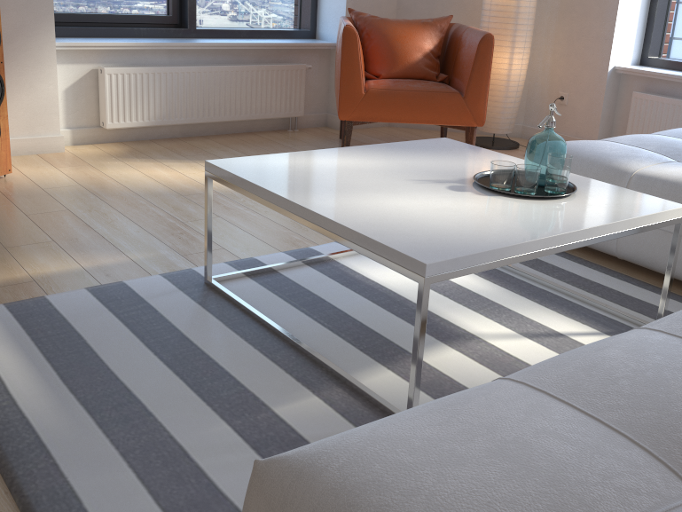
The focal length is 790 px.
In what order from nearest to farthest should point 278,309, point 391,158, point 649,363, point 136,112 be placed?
1. point 649,363
2. point 278,309
3. point 391,158
4. point 136,112

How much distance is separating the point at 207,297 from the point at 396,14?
3595mm

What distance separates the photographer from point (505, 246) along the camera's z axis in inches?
76.1

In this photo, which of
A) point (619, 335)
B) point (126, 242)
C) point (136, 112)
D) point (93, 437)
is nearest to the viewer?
point (619, 335)

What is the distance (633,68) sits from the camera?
4961mm

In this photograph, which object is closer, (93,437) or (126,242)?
(93,437)

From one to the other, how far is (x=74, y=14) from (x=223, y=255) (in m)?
2.46

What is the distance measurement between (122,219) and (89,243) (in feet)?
1.07

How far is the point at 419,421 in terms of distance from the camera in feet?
3.90

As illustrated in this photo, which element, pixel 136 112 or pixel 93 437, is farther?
pixel 136 112

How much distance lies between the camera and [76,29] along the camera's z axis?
4642 millimetres

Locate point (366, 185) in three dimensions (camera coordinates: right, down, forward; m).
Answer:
(0.08, -0.22, 2.41)

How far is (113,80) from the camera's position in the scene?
180 inches

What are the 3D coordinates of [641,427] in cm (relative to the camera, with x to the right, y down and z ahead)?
(46, 26, 121)

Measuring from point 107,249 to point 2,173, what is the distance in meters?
1.17

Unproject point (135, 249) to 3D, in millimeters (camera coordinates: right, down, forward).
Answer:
(-791, -25, 3045)

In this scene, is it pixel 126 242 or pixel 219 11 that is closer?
pixel 126 242

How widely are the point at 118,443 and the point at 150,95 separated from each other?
3288 millimetres

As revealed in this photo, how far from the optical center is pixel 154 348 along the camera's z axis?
2260mm

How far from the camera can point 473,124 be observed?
15.0 feet

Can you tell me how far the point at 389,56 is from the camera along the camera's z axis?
469 cm

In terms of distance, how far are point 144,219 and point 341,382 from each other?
63.0 inches

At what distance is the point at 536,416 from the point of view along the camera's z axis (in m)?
1.21
